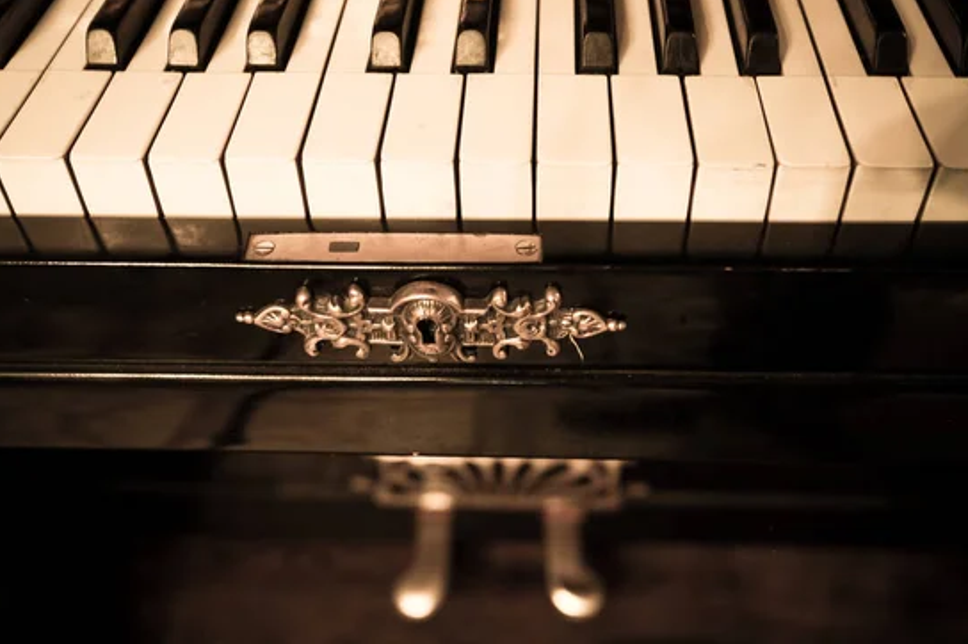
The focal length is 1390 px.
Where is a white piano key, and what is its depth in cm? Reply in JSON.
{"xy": [48, 162], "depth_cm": 40.9}
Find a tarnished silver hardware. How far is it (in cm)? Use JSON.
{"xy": [429, 321], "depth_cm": 45.0}
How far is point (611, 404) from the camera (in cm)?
49.8
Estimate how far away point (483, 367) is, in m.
0.482
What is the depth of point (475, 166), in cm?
40.6
